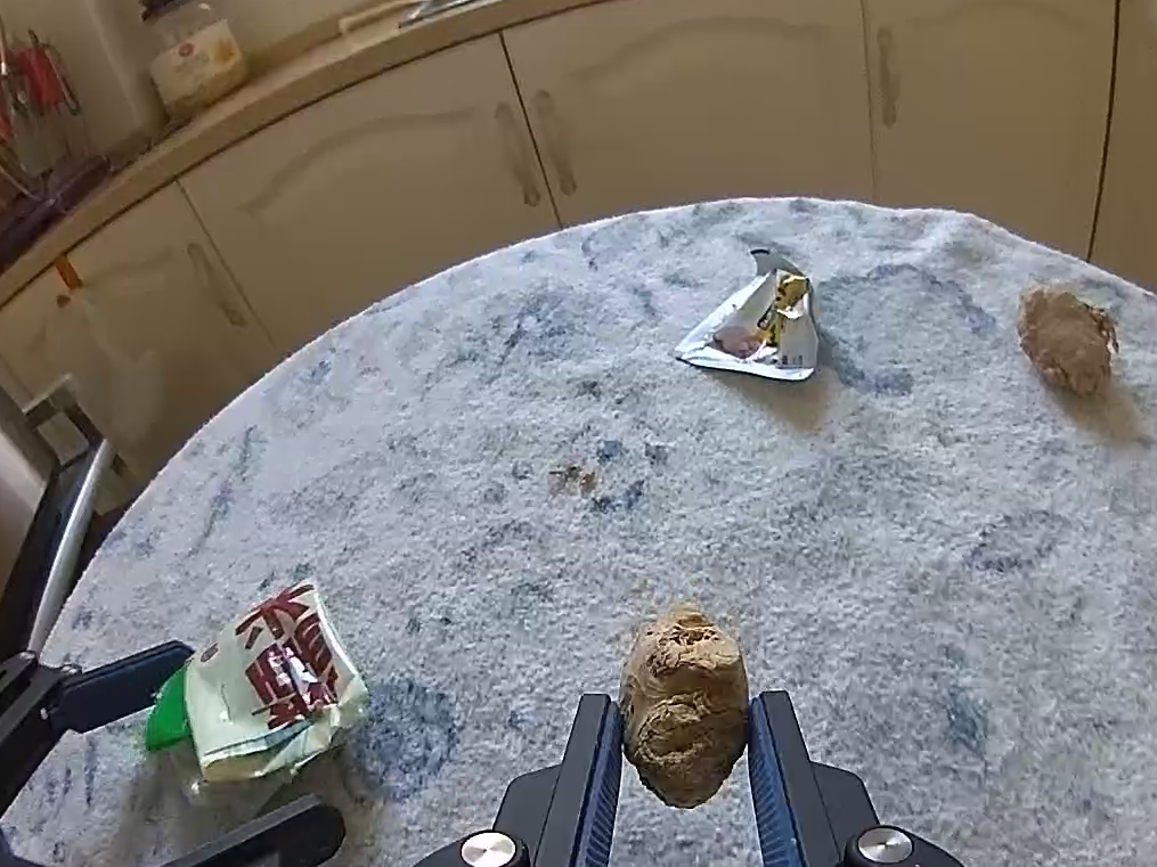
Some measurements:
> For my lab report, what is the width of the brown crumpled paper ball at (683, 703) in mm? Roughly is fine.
In reality, the brown crumpled paper ball at (683, 703) is 22mm wide.
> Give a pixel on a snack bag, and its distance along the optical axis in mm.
(273, 697), 129mm
